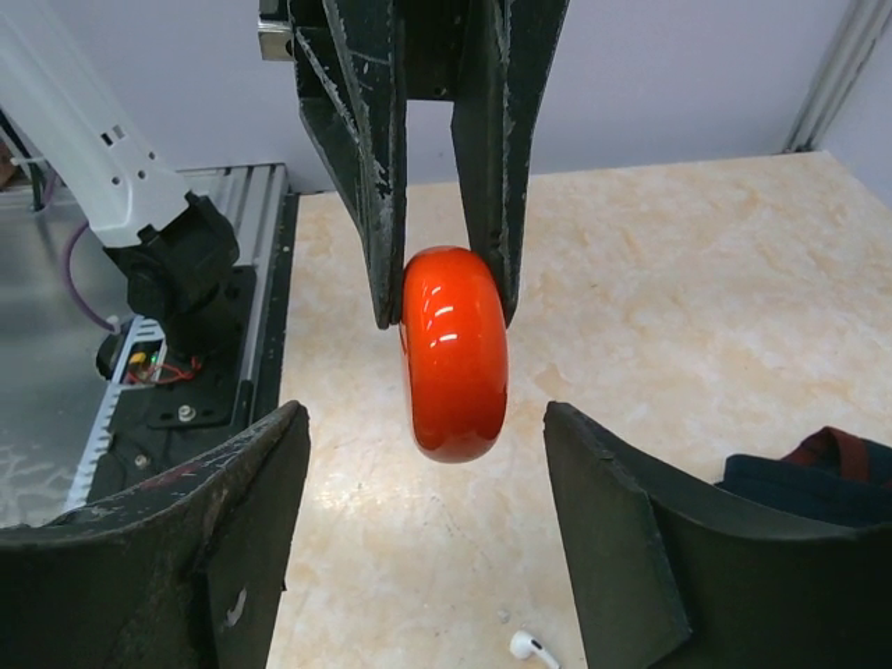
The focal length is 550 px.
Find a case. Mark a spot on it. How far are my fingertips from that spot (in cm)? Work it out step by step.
Where the fingertips would meet: pixel (432, 413), depth ≈ 14.9 cm
Case: pixel (453, 356), depth ≈ 10.4 cm
Forward = object depth - fingertip depth = 10.4 - 14.9 = -4.5 cm
Right of the fingertips ≈ 0.5 cm
Down from the fingertips ≈ -1.7 cm
Distance = √(forward² + right² + down²) = √((-4.5)² + 0.5² + (-1.7)²) = 4.8 cm
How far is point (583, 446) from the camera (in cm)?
11.3
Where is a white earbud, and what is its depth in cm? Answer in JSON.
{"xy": [527, 646], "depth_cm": 34.2}
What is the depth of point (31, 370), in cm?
50.6
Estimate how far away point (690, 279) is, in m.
0.571
